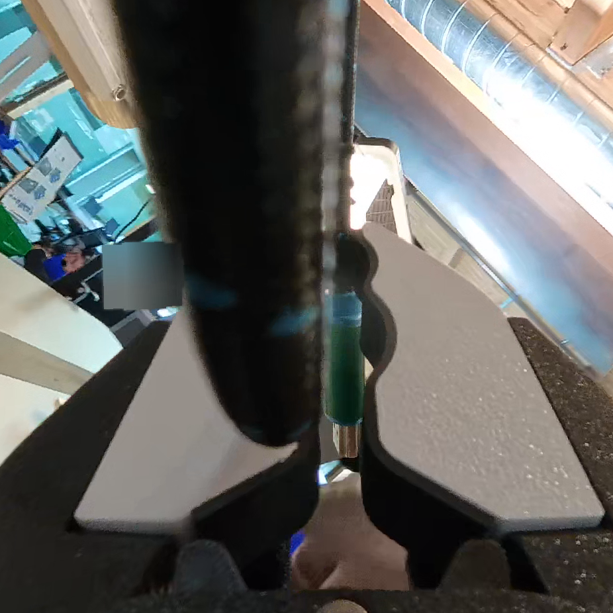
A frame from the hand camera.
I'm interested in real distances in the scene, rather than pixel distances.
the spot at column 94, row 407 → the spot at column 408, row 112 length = 278.2 centimeters
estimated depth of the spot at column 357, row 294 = 11.9 centimeters
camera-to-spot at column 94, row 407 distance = 8.2 centimeters
